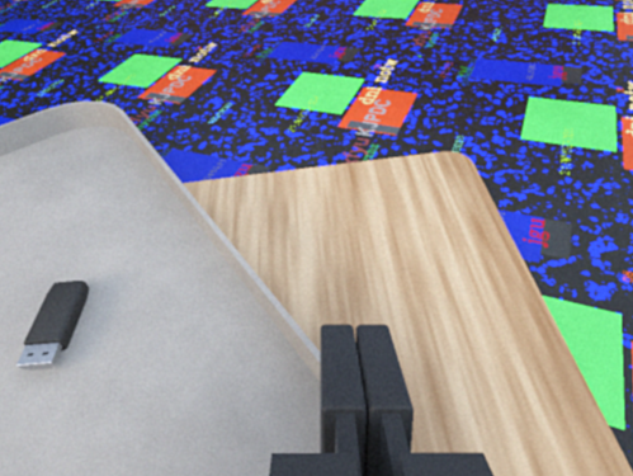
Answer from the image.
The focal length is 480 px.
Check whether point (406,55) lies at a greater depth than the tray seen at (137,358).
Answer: Yes
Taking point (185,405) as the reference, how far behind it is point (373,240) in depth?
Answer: Around 5.2 cm
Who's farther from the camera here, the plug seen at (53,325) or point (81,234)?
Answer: Point (81,234)
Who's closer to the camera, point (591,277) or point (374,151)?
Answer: Point (591,277)
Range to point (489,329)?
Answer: Around 18.9 cm
